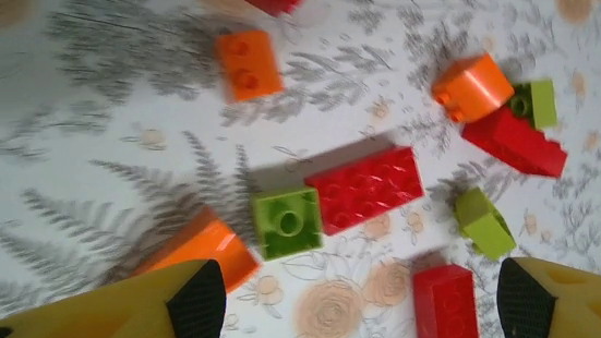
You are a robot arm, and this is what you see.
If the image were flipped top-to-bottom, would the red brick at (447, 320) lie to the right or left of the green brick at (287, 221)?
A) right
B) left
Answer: A
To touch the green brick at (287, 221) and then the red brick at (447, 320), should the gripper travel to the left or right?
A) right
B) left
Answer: A
